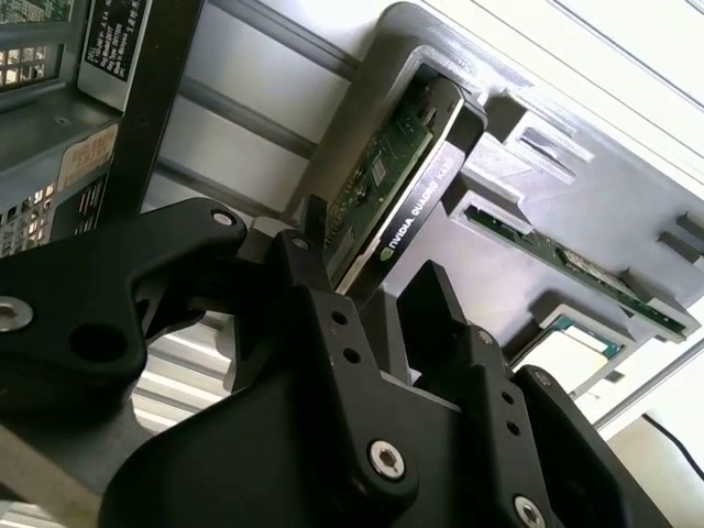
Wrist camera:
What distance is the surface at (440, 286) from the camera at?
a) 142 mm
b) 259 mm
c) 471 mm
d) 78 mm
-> a
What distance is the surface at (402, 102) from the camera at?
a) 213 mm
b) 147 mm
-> b
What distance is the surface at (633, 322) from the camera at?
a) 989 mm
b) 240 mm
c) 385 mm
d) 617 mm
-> b
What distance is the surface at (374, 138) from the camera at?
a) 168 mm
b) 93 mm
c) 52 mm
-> a
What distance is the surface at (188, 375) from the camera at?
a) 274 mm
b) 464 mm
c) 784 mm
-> a
